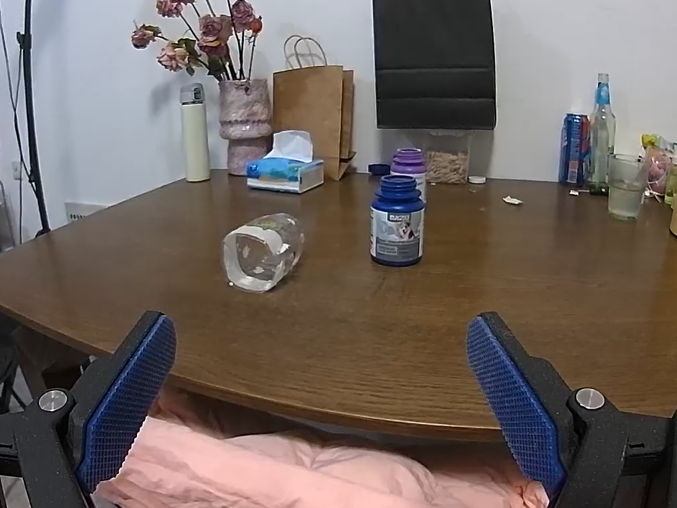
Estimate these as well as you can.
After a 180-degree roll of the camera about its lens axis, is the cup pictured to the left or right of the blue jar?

Left.

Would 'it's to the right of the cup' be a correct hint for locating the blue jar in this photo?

No.

